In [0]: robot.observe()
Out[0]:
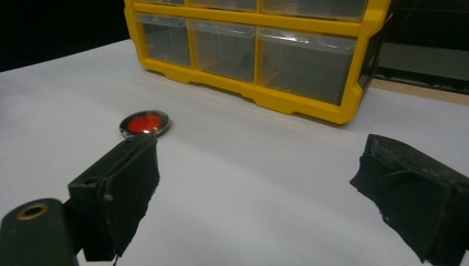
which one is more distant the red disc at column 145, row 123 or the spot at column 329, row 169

the red disc at column 145, row 123

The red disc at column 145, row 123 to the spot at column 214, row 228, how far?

17.2 cm

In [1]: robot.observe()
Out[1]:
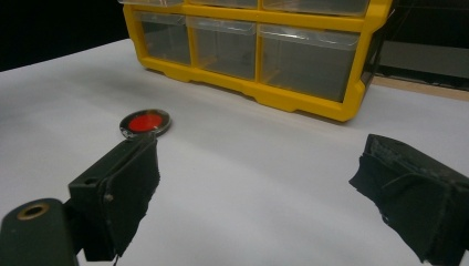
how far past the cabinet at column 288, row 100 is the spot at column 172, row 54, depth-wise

9.8 cm

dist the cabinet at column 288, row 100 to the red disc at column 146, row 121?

18.3 cm

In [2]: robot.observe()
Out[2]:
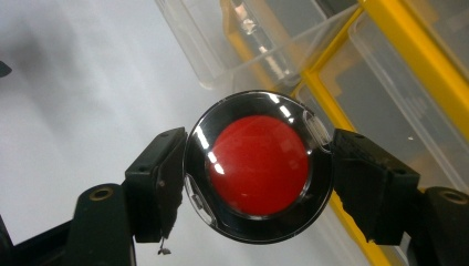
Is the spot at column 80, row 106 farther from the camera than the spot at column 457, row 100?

yes

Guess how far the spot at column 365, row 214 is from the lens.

7.2 cm

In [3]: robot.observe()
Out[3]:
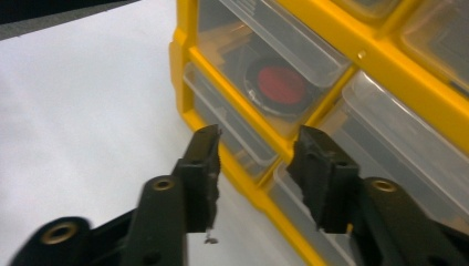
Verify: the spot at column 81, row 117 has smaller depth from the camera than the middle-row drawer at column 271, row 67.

no

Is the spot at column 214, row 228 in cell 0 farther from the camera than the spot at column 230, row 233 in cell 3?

no

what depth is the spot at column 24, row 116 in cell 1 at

33.2 cm

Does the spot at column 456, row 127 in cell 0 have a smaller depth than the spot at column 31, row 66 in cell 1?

yes

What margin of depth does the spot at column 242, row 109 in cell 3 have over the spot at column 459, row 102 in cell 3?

10.3 cm

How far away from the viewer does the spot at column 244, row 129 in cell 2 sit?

8.2 cm

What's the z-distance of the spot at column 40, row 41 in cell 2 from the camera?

33.1 cm

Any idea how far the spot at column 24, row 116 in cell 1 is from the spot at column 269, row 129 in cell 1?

33.7 cm

